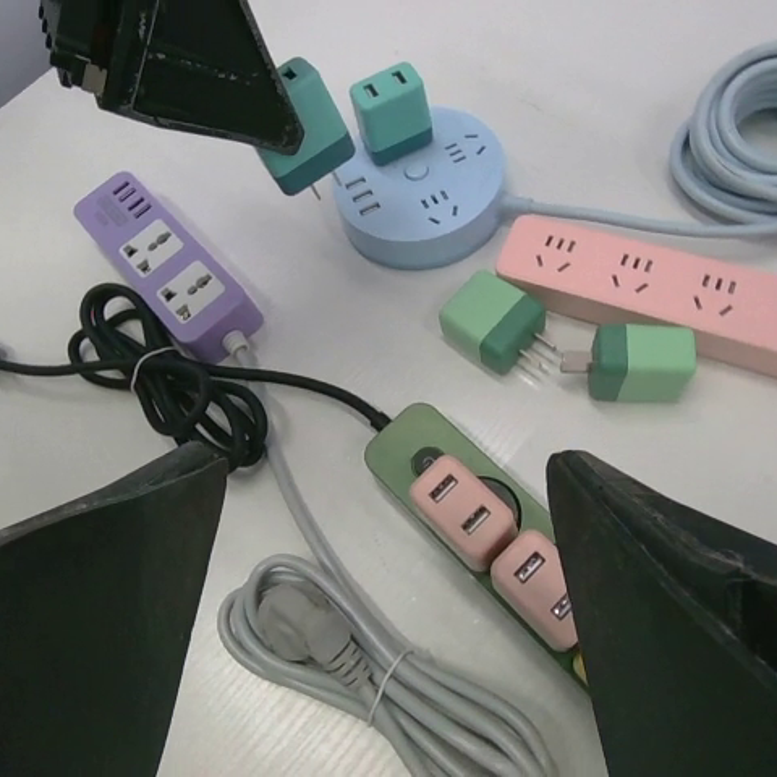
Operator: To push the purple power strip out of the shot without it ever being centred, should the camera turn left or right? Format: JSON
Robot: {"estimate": "right"}
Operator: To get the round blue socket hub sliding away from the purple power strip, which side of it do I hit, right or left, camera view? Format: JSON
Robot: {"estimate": "left"}
